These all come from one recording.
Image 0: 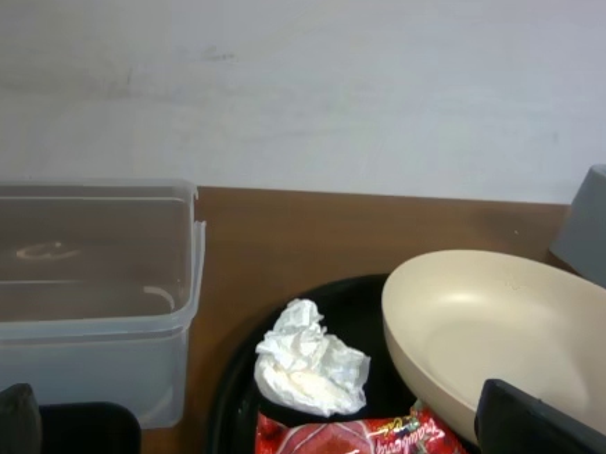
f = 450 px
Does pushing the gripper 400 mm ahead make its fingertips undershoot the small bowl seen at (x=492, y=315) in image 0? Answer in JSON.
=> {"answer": false}
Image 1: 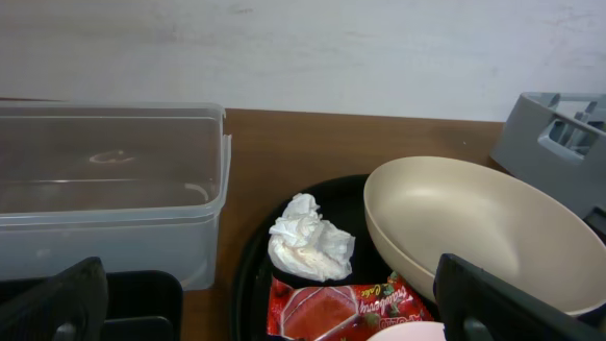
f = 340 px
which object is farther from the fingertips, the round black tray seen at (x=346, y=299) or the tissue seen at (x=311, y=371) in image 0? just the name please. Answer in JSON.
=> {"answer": "round black tray"}
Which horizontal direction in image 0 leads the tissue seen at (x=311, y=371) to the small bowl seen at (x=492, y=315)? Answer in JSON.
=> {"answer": "right"}
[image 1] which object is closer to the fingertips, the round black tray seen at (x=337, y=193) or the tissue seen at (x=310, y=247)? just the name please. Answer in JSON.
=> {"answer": "tissue"}
